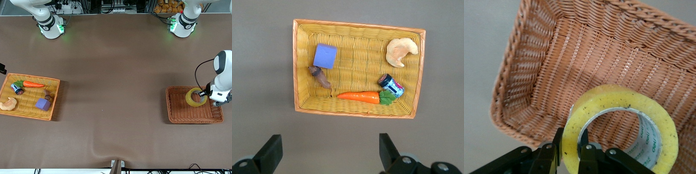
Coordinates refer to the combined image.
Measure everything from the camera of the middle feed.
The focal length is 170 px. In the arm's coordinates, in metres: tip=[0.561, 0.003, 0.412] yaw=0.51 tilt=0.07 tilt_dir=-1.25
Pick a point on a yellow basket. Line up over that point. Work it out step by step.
Yellow basket: pixel (296, 64)
Spot straight below the gripper: (339, 71)
Error right in the picture ≈ -0.126 m
Error up in the picture ≈ 0.034 m
Picture right, in the arm's axes = (cos(yaw), sin(yaw)) = (cos(0.51), sin(0.51)) = (0.873, 0.488)
Picture up, in the arm's axes = (-sin(yaw), cos(yaw)) = (-0.488, 0.873)
Move = error right · picture right + error up · picture up = -0.126 · (0.873, 0.488) + 0.034 · (-0.488, 0.873) = (-0.127, -0.032) m
Goal = tip + move = (0.561, 0.003) + (-0.127, -0.032) = (0.434, -0.029) m
Length of the move = √((-0.127)² + (-0.032)²) = 0.131 m
Lined up before the move (within 0.02 m)? 0.131 ≥ 0.02, so no
